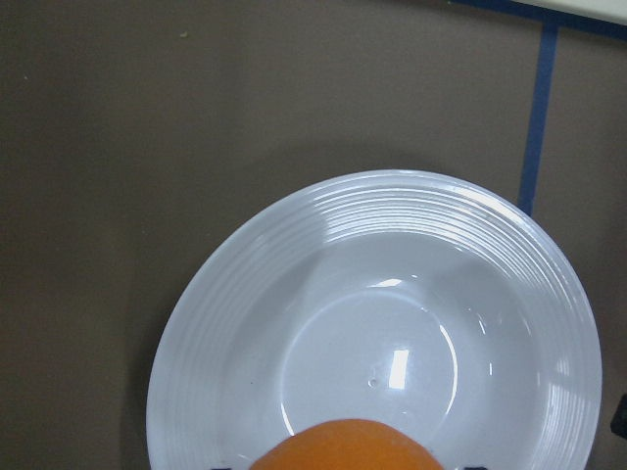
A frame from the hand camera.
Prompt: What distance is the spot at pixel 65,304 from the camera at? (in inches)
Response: 8.6

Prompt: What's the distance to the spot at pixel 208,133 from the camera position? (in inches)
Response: 8.9

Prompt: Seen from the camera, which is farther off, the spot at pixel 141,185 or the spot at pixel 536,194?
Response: spot at pixel 536,194

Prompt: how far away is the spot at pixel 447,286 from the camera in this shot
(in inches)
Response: 9.4

